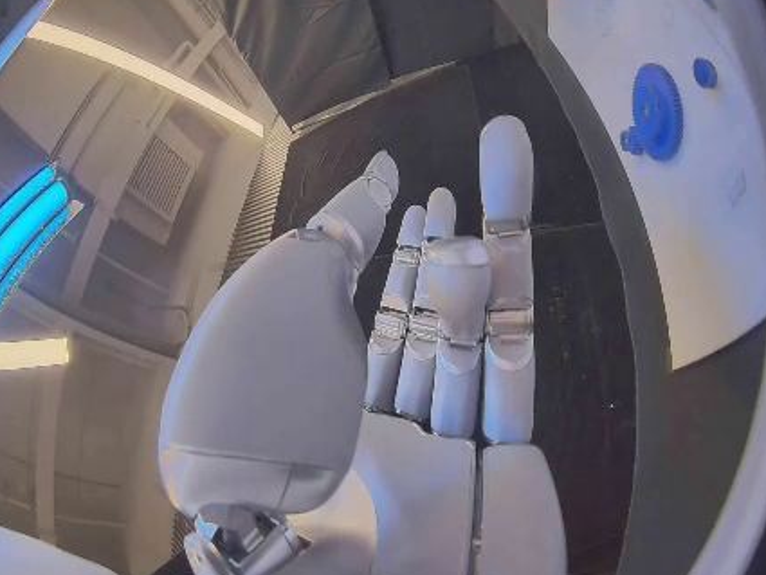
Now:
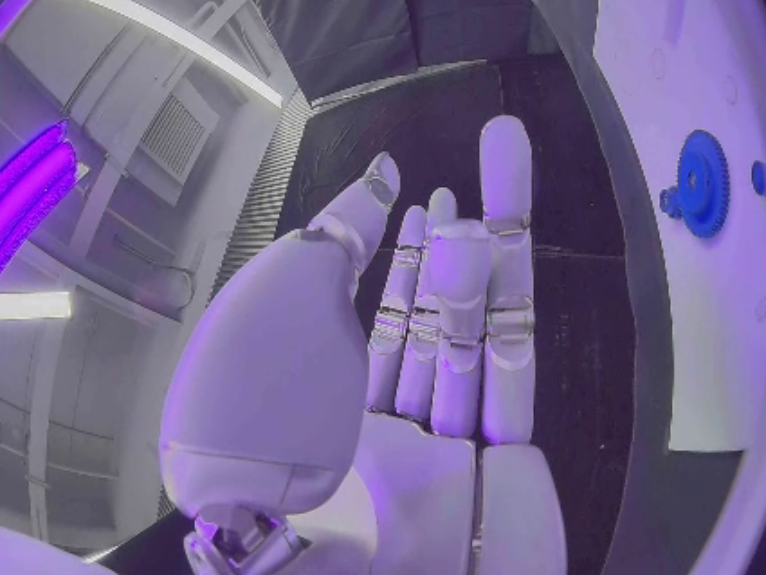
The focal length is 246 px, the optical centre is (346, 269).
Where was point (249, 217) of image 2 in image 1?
[240, 246]
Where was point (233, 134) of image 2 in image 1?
[218, 168]
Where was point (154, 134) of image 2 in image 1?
[140, 176]
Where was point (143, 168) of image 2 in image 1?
[131, 211]
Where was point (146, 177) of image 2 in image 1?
[136, 219]
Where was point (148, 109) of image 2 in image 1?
[133, 151]
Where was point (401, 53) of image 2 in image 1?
[374, 68]
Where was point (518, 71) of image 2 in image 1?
[486, 67]
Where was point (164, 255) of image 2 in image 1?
[159, 295]
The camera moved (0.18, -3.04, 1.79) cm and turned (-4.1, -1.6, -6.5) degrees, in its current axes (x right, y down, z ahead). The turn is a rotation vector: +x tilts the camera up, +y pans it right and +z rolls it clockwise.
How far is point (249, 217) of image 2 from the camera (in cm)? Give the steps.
Match in image 1: (240, 246)
Lens distortion: too large to triangulate
Depth by eye ~ 142.7 cm
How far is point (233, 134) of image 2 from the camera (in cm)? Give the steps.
Match in image 1: (218, 168)
Lens distortion: too large to triangulate
Depth by eye ~ 208.4 cm
